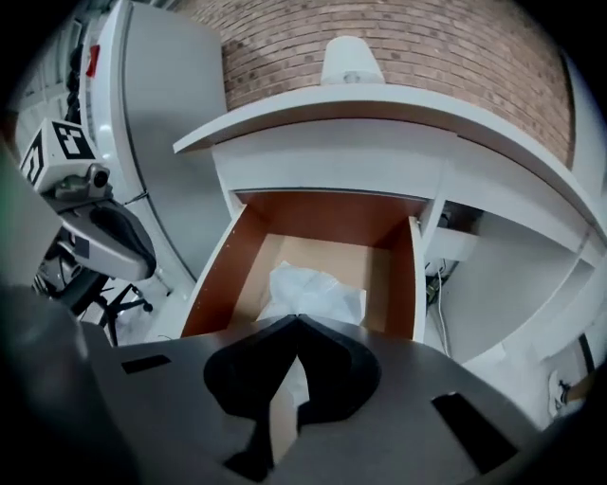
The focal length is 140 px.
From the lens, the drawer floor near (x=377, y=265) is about 0.242 m away.
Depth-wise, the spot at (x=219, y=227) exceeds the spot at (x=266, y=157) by 0.473 m.
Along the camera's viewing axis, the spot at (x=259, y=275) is 0.283 m out.
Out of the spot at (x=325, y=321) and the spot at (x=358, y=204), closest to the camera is the spot at (x=325, y=321).
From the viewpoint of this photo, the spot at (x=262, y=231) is 0.316 m away.
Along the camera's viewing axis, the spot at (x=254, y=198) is 0.234 m out.
